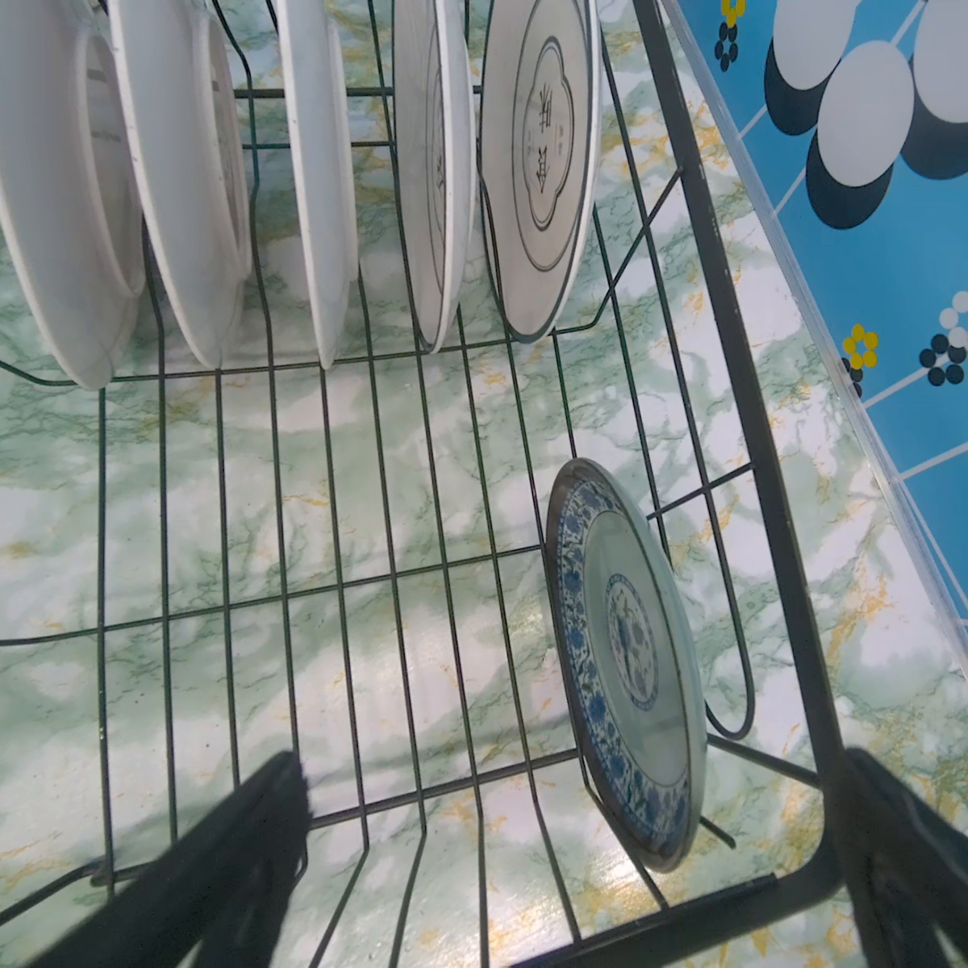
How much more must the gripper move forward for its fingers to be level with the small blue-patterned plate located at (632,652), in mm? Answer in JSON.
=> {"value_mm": 94}
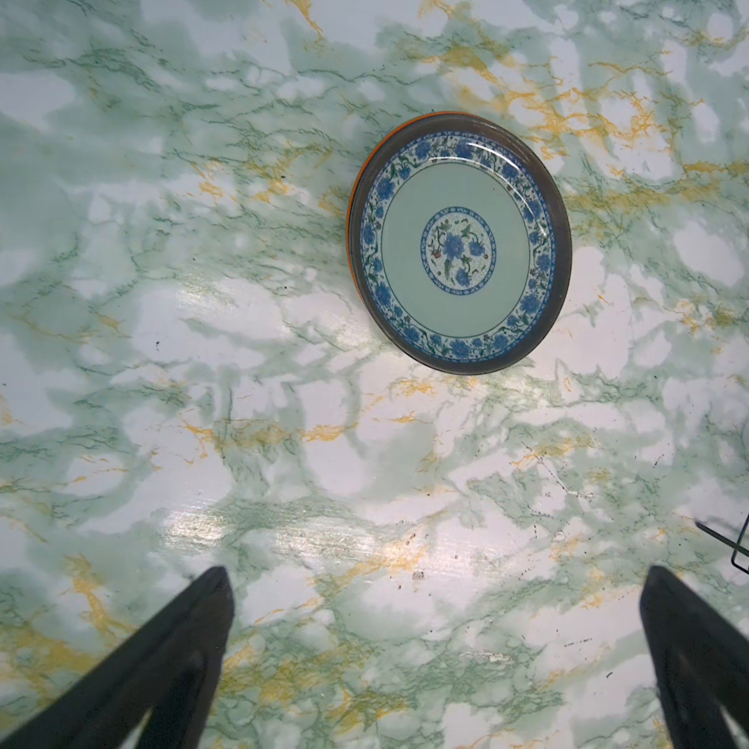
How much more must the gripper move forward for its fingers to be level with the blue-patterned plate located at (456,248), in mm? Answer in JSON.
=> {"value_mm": 213}
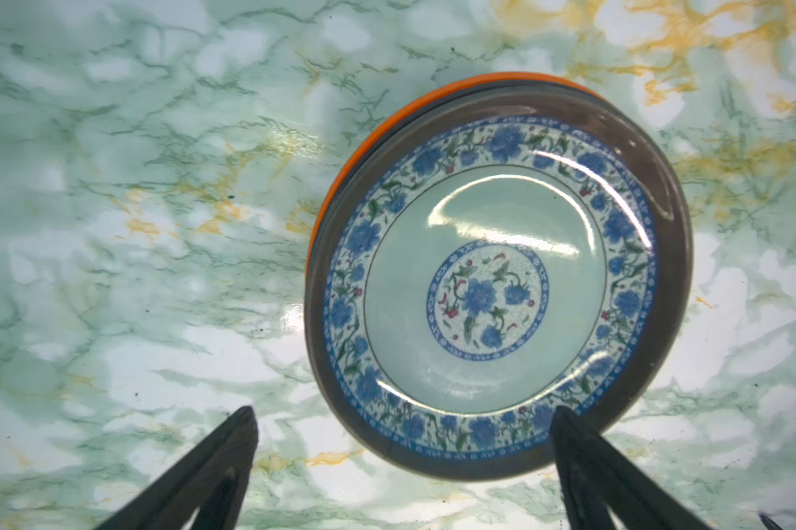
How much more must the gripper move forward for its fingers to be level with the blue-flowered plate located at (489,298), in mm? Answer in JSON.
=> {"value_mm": 43}
